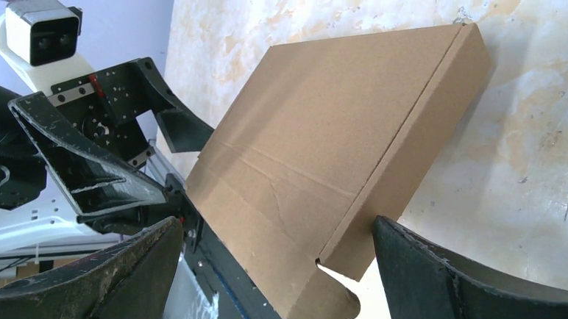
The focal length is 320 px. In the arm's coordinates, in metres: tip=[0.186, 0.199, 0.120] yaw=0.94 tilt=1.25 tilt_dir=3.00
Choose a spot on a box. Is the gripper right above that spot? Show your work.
Box: pixel (332, 135)
Going straight down, the gripper lands at: (301, 222)
Error right in the image ≈ 0.003 m
Error up in the image ≈ 0.047 m
Image right, in the arm's axes = (cos(yaw), sin(yaw)) = (cos(0.94), sin(0.94)) = (0.590, 0.808)
Image up, in the arm's axes = (-sin(yaw), cos(yaw)) = (-0.808, 0.590)
Move = error right * image right + error up * image up = 0.003 * (0.590, 0.808) + 0.047 * (-0.808, 0.590) = (-0.036, 0.030) m
New position = tip + move = (0.186, 0.199) + (-0.036, 0.030) = (0.150, 0.229) m
Length of the move = sqrt((-0.036)^2 + 0.030^2) = 0.047 m
Lined up (within 0.02 m)? 0.047 >= 0.02, so no
